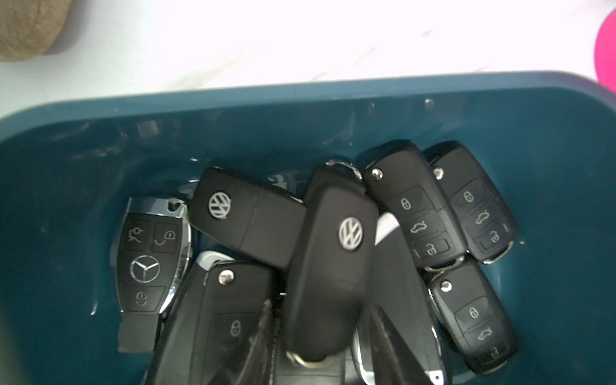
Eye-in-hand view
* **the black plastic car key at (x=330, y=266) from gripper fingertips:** 2.7 cm
